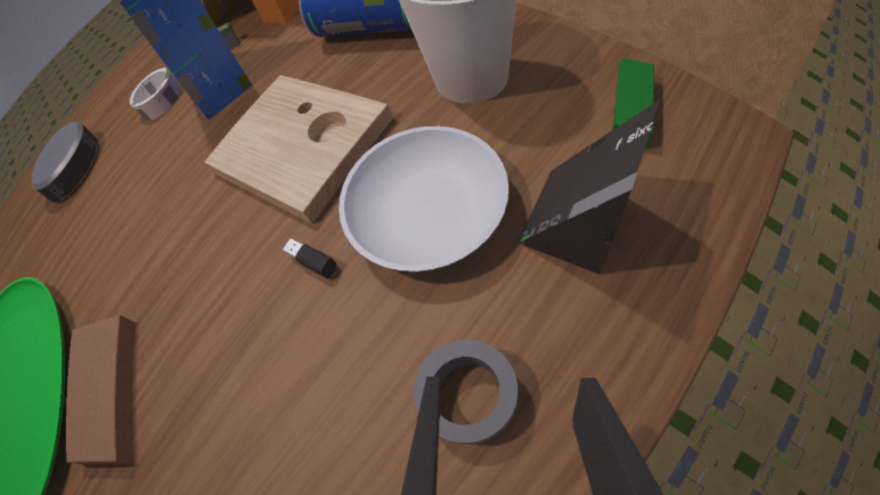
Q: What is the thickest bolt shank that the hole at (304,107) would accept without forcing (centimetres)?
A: 1.2
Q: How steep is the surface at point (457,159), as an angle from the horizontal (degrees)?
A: 39
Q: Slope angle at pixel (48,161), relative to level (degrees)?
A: 0
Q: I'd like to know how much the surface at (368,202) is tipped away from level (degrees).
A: 38
